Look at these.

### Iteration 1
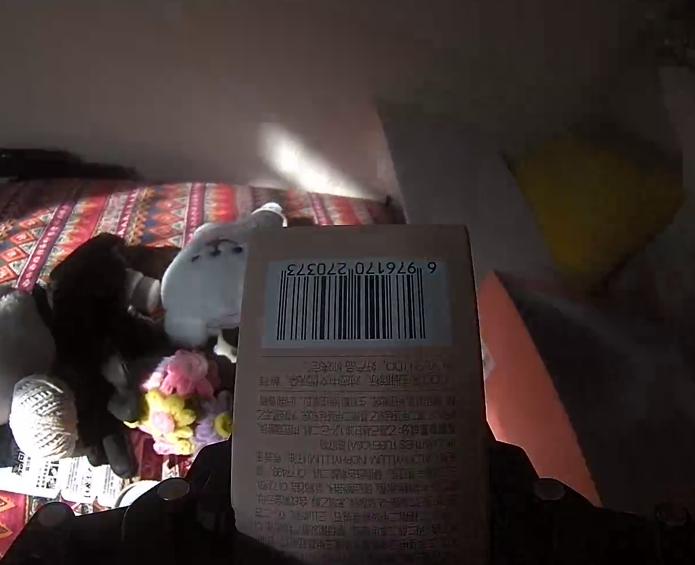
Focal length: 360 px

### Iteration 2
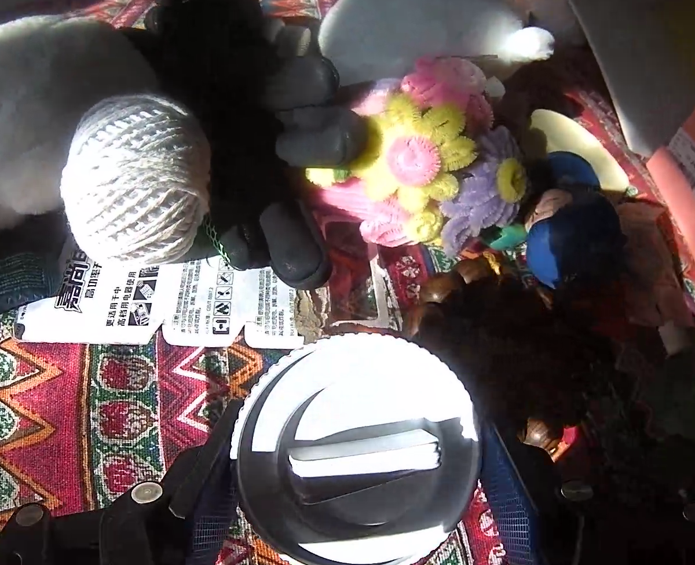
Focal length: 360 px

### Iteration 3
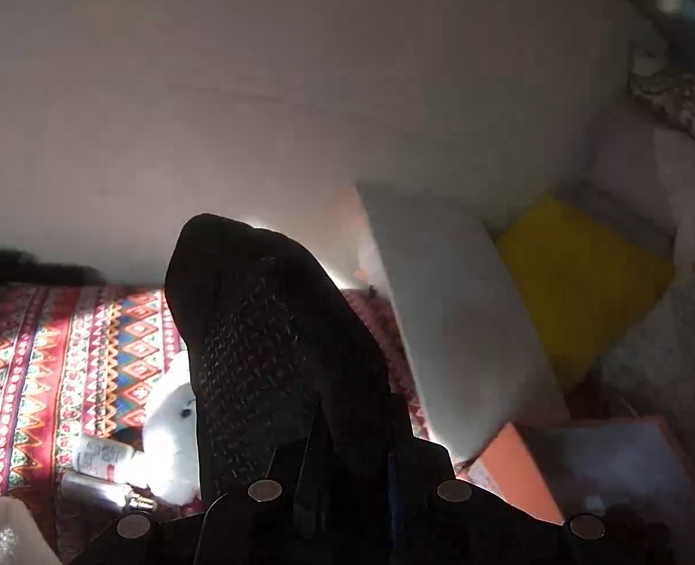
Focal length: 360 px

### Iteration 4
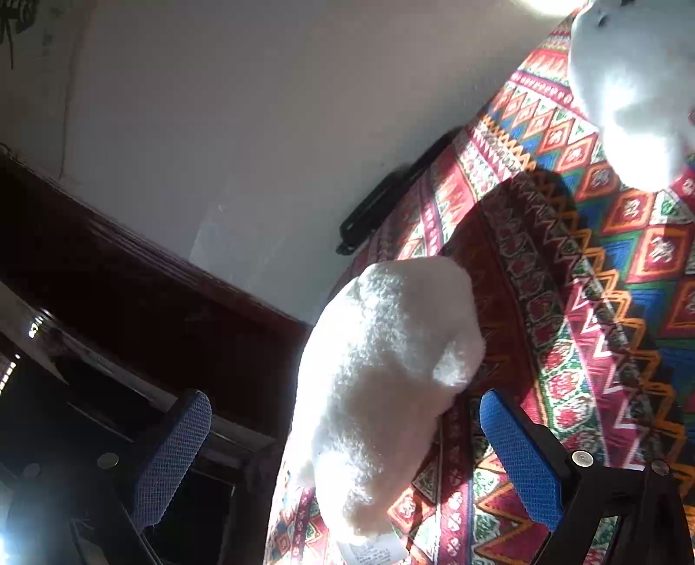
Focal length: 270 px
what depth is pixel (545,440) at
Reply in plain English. That's 6.0 cm.
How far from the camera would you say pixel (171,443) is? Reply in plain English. Close to 6.3 cm.
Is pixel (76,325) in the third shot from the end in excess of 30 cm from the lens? no
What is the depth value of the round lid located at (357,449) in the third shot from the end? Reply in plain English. Around 9.3 cm.
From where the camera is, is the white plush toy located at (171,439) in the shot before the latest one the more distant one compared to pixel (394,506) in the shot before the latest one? yes
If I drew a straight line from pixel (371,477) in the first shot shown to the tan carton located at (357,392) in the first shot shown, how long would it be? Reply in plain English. Close to 2.0 cm.
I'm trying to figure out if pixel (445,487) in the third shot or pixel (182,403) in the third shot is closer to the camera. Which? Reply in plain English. Pixel (445,487) in the third shot, it seems.
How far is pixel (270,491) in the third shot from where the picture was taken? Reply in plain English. Its depth is about 7.3 cm.
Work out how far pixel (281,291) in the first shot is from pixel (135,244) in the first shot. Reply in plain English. The distance is about 39.9 cm.
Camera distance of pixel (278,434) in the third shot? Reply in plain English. The depth is 11.1 cm.
